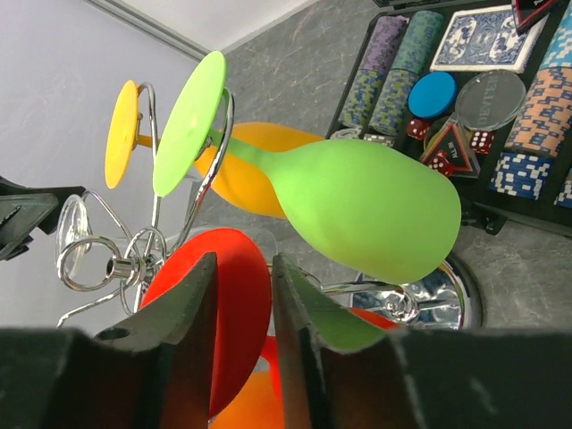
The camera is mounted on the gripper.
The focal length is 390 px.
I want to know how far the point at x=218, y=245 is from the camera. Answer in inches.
Its depth is about 5.8 inches.
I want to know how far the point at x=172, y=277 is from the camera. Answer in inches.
Its depth is about 6.2 inches.
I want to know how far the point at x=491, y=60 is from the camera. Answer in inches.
Its depth is about 15.1 inches.
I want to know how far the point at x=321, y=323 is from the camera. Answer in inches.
Its depth is about 3.2 inches.
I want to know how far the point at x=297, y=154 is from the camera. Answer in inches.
Its depth is about 8.8 inches.
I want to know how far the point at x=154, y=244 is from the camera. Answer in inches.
Its depth is about 9.6 inches.
